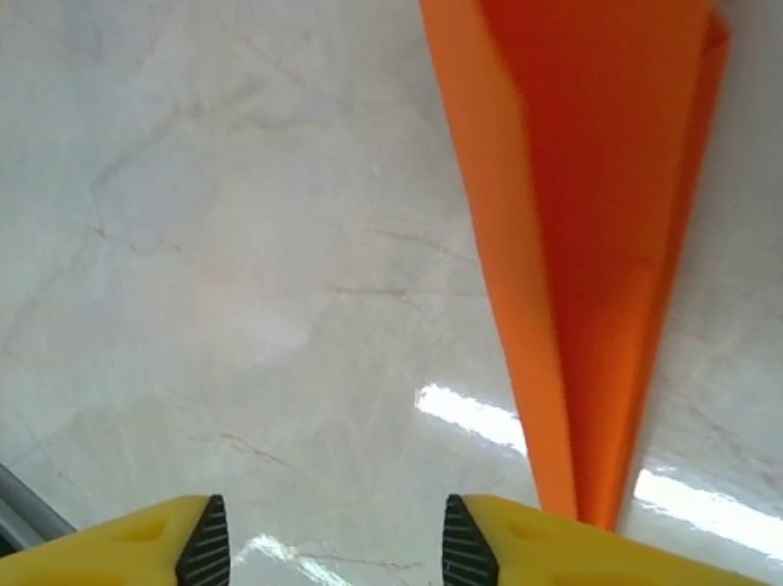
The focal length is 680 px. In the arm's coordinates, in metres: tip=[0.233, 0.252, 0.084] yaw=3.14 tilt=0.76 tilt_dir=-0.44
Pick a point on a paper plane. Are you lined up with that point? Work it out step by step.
Paper plane: pixel (591, 169)
Going straight down, the gripper lands at: (561, 385)
Gap right in the image: about 0.005 m
Gap up in the image: about 0.048 m
Image right, in the arm's axes = (cos(yaw), sin(yaw)) = (cos(3.14), sin(3.14)) = (-1.000, 0.002)
Image up, in the arm's axes = (-sin(yaw), cos(yaw)) = (-0.002, -1.000)
Move = gap right * image right + gap up * image up = 0.005 * (-1.000, 0.002) + 0.048 * (-0.002, -1.000) = (-0.005, -0.048) m
Goal = tip + move = (0.233, 0.252) + (-0.005, -0.048) = (0.228, 0.204) m
Distance to move = sqrt((-0.005)^2 + (-0.048)^2) = 0.048 m
Lined up (within 0.02 m)? 0.048 >= 0.02, so no
